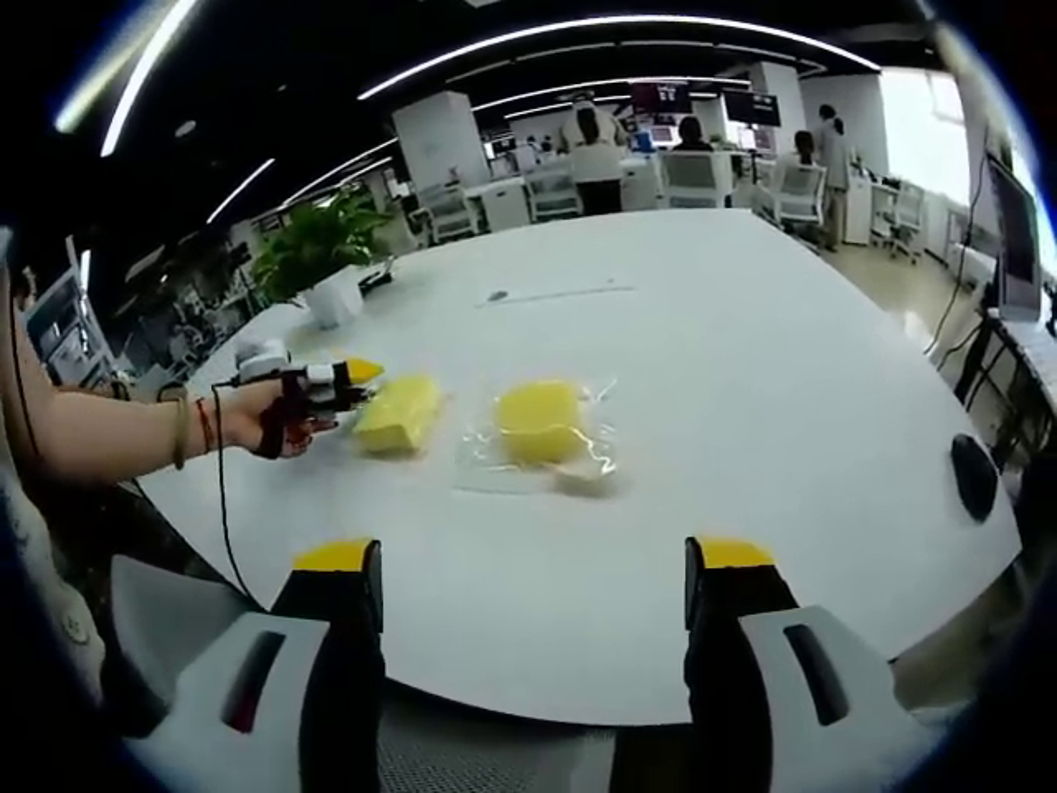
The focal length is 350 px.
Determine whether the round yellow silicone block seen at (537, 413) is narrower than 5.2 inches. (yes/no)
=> yes
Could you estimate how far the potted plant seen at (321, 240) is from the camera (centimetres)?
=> 64.6 centimetres
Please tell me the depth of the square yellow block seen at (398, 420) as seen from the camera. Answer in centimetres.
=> 34.8 centimetres
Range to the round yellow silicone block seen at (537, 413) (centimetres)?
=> 30.8 centimetres
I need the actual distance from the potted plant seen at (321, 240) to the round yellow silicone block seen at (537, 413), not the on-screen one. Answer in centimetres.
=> 70.0 centimetres
